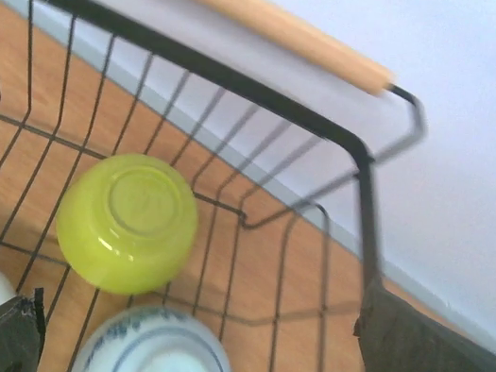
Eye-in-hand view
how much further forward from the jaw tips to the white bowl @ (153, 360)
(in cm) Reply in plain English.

For the fingertips to be even with the white bowl @ (153, 360), the arm must advance 8.2cm.

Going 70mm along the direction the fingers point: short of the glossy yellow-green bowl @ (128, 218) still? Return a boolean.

true

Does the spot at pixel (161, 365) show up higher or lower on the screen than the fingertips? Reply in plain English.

In the photo, the spot at pixel (161, 365) appears lower than the fingertips.

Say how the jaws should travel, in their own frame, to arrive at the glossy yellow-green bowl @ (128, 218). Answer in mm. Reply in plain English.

The fingertips will meet the glossy yellow-green bowl @ (128, 218) after a gripper-frame move of 51mm to the left, 63mm down and 151mm forward.

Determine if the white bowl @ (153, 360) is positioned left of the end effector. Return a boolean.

true

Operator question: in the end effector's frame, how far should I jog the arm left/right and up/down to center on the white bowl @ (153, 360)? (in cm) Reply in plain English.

The in-plane displacement from the gripper axis to the white bowl @ (153, 360) amounts to 2.8cm to the left and 12.0cm down.

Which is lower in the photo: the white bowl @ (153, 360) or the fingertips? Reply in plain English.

The white bowl @ (153, 360) is lower in the photo.

